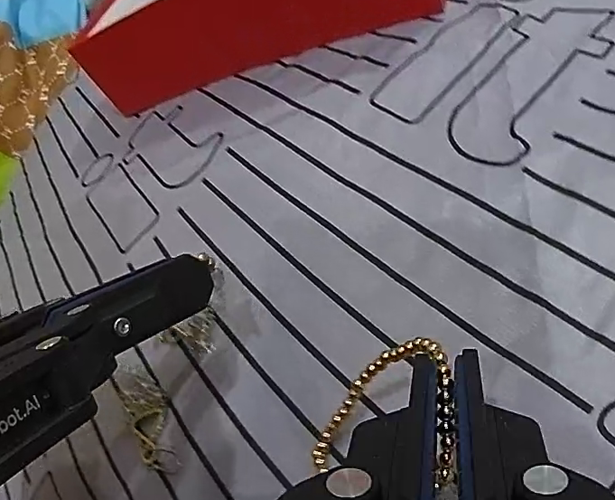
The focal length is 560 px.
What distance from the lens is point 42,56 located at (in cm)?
54.4

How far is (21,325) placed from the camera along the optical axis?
180mm

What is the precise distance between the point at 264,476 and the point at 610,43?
0.206m

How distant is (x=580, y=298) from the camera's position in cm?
14.6

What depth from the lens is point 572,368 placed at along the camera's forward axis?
0.138 metres

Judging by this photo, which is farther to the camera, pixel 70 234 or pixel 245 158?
pixel 70 234

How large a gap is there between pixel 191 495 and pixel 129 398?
0.187 feet

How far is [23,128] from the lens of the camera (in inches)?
21.13

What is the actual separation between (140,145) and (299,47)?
0.113 meters

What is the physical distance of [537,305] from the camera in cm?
15.3

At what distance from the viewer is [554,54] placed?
0.659ft

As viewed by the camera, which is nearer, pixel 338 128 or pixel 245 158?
pixel 338 128

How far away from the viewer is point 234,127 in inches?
11.09

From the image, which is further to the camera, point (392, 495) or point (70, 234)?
point (70, 234)

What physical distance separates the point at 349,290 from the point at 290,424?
0.050 meters

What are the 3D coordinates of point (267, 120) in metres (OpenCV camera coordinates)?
(-0.021, -0.062, 0.270)

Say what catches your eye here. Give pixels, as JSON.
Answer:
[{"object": "gold bead chain", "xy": [381, 363]}]

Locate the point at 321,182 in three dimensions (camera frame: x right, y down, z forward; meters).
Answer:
(0.005, -0.027, 0.228)
